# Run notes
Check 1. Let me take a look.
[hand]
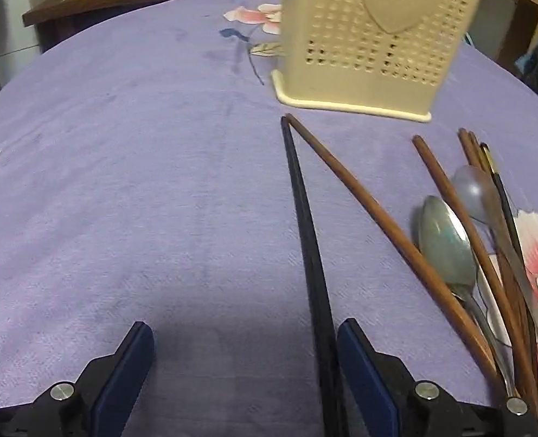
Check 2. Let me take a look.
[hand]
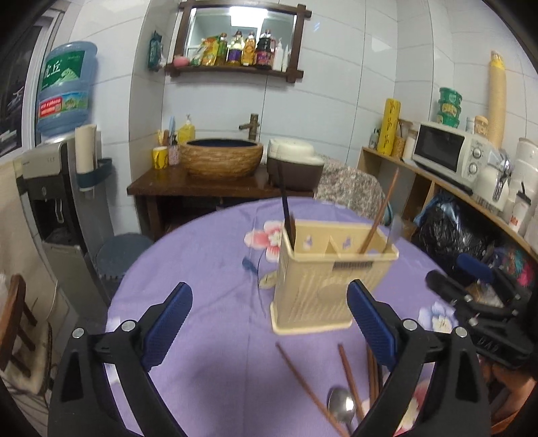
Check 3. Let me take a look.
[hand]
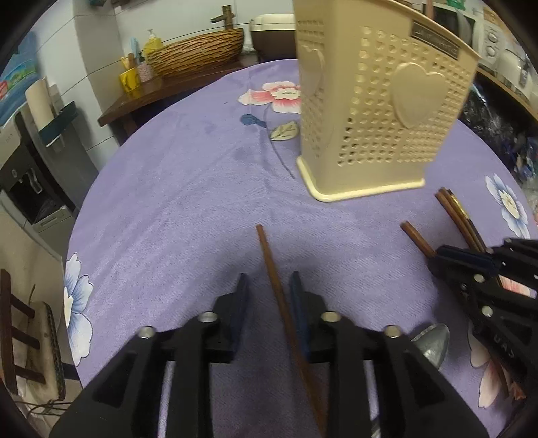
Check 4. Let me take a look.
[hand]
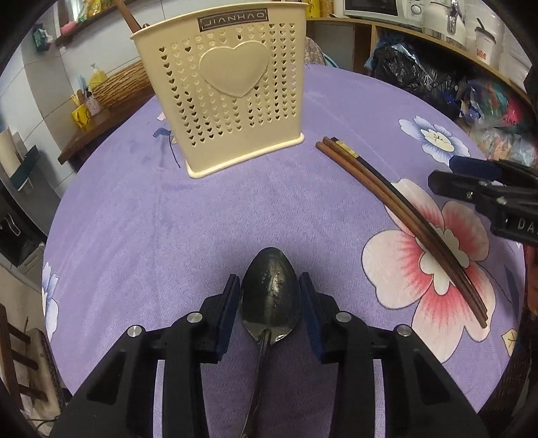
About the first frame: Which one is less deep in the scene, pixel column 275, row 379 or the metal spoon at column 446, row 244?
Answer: Pixel column 275, row 379.
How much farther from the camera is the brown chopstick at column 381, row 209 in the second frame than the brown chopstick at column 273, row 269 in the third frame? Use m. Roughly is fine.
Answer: 0.13 meters.
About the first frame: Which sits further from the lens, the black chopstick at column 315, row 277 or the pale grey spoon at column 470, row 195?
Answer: The pale grey spoon.
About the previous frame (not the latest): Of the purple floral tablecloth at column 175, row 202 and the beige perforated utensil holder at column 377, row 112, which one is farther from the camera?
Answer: The purple floral tablecloth.
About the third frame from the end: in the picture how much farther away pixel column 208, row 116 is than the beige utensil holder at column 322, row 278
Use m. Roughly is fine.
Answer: 0.80 meters.
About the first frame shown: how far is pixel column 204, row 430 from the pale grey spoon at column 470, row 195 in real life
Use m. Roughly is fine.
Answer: 0.19 meters.
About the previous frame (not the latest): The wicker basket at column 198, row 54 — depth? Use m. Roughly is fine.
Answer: 0.46 meters.
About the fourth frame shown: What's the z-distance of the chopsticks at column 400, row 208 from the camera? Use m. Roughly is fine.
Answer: 0.15 meters.
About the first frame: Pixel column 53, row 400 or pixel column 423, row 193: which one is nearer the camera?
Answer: Pixel column 53, row 400.
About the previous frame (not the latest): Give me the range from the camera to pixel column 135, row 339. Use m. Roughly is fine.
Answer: 0.06 meters.
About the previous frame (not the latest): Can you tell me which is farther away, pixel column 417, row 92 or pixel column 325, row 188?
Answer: Pixel column 325, row 188.
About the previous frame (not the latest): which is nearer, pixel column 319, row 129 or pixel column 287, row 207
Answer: Pixel column 319, row 129.
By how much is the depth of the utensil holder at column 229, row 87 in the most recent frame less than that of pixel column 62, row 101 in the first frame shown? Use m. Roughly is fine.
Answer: 0.08 meters.
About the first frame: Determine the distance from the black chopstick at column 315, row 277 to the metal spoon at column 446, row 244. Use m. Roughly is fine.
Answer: 0.07 meters.
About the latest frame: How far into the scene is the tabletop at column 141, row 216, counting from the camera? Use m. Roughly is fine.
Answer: 0.17 meters.
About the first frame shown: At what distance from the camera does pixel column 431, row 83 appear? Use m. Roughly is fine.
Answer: 0.23 meters.
